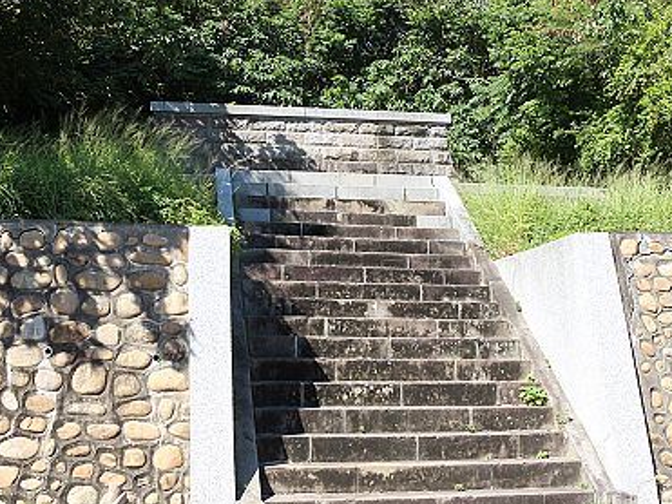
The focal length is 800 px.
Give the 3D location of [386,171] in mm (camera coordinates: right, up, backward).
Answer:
(682, 1083, -10754)

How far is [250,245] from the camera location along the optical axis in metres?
7.75

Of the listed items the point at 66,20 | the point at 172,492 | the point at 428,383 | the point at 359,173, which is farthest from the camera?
the point at 359,173

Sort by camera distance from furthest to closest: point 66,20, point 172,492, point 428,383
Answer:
point 66,20
point 428,383
point 172,492

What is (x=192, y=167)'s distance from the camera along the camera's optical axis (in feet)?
29.3

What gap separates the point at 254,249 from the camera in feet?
24.9

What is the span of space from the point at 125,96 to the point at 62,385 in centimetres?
679

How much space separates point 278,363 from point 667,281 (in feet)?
10.2

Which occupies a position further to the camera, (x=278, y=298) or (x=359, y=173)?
(x=359, y=173)

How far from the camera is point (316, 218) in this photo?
8655mm

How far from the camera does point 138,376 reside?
17.1 feet

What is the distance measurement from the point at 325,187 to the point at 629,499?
17.1ft

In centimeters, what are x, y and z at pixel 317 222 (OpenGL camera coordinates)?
(-19, 32, -860)

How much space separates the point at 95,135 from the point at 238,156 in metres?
2.49

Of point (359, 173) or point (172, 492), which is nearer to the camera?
point (172, 492)

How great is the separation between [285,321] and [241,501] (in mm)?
1948

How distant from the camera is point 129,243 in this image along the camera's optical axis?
546cm

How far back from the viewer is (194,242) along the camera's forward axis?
5.51 m

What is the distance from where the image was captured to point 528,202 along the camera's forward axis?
8111 millimetres

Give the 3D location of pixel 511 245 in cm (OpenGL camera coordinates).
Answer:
(173, 6, -787)

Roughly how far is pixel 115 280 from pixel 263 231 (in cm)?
291

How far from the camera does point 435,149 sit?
11.1 m

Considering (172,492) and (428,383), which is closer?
(172,492)
